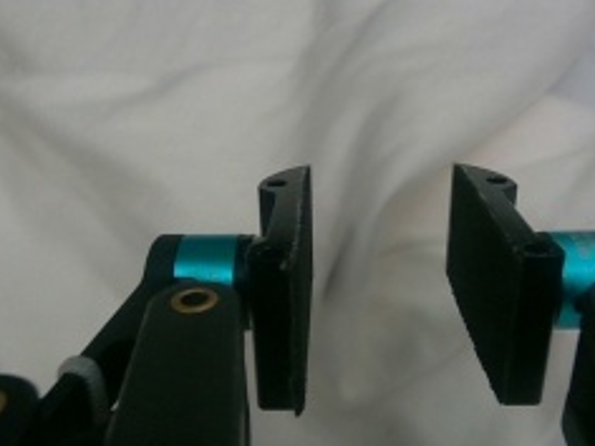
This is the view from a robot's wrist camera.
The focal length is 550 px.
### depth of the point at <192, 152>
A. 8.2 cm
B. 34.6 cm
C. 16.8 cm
C

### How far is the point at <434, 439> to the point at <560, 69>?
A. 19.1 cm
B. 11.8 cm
B

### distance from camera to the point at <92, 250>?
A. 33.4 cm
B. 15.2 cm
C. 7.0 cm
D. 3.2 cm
B

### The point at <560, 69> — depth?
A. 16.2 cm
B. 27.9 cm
A

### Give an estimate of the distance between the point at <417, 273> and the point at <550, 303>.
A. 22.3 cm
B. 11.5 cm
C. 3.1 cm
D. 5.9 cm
D

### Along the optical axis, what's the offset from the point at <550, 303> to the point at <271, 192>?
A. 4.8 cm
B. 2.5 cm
B

